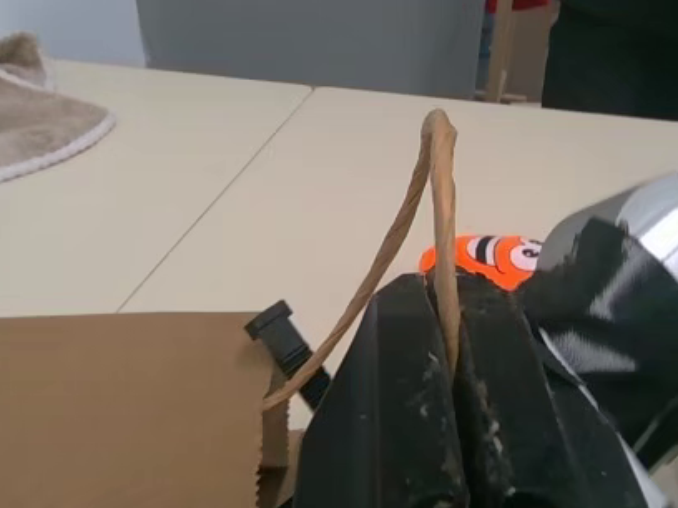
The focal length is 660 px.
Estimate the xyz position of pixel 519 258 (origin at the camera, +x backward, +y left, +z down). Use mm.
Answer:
(-336, -94, 2)

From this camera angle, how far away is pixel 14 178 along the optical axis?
0.51m

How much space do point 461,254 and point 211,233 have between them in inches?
6.88

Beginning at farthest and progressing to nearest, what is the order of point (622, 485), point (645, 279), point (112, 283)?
point (112, 283)
point (645, 279)
point (622, 485)

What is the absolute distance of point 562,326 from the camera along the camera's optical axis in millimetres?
173

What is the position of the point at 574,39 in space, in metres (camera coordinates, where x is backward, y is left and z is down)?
(-0.869, -0.321, -0.295)

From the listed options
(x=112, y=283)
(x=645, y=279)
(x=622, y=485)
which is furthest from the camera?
(x=112, y=283)

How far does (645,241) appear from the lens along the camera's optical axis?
0.577 feet

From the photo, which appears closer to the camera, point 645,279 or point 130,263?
point 645,279

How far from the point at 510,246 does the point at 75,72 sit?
53.4 cm

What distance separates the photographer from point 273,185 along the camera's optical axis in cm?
49.4

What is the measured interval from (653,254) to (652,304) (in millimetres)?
14

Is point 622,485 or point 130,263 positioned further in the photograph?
point 130,263

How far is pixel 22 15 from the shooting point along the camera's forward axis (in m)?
0.76

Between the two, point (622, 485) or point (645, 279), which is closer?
point (622, 485)

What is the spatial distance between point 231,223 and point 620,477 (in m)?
0.41

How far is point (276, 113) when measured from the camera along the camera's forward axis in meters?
0.60

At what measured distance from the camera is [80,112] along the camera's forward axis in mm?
581

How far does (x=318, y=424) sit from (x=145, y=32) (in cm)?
100.4

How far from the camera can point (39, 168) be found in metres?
0.52

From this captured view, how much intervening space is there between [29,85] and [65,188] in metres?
0.16

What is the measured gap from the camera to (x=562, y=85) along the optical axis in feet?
2.88

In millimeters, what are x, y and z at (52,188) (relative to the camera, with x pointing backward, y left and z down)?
(-497, 211, -49)
